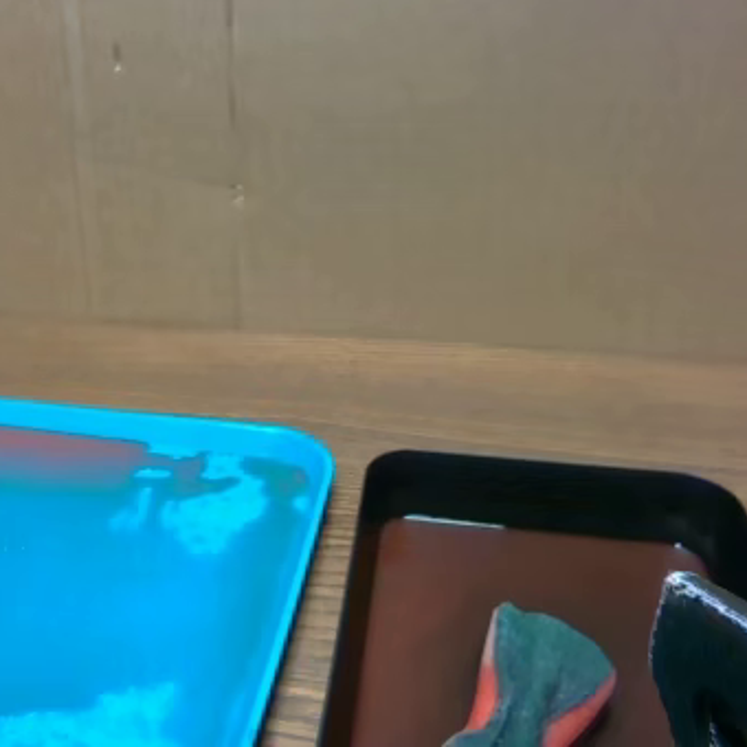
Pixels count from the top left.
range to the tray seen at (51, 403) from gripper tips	447 millimeters
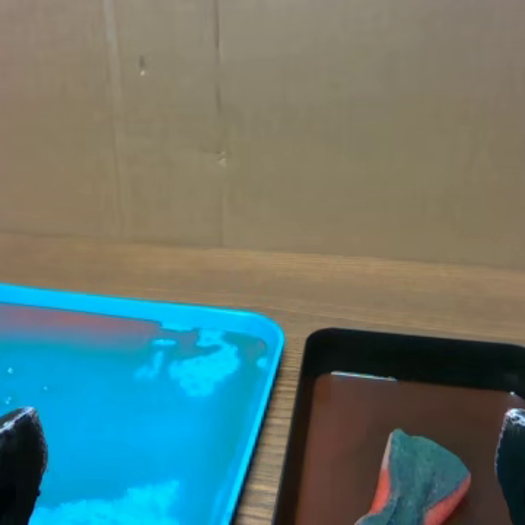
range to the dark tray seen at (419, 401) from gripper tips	312 millimeters
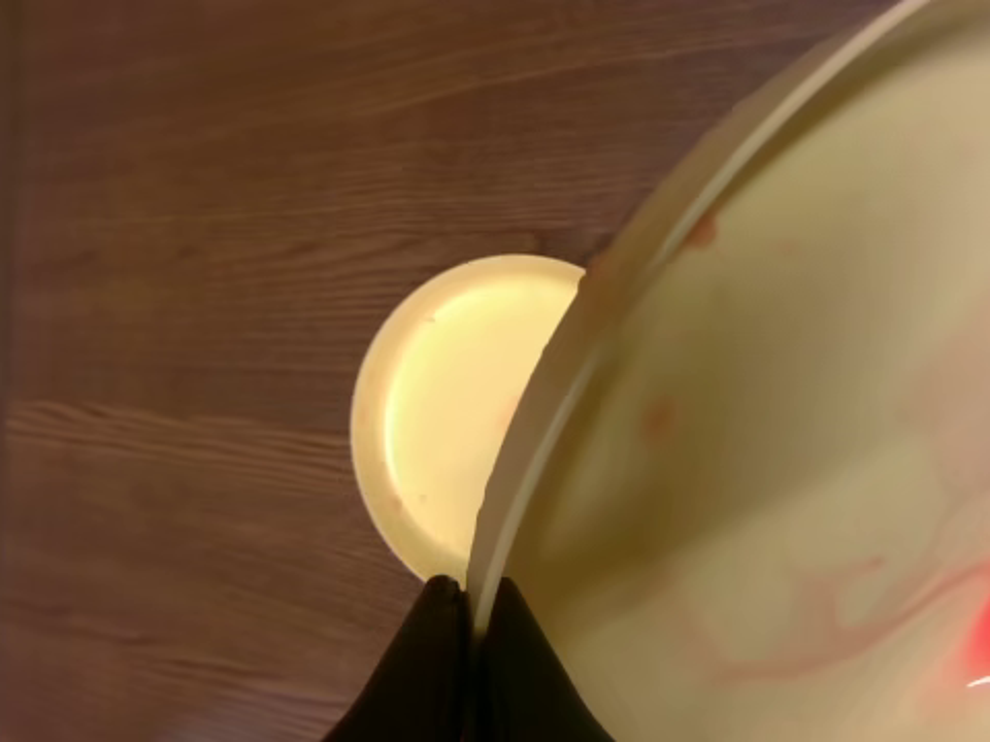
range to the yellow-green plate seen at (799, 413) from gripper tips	66 millimeters
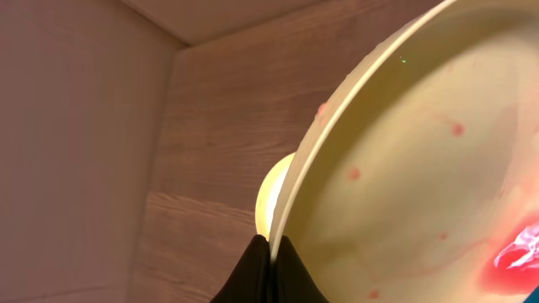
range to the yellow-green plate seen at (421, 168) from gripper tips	71 millimeters
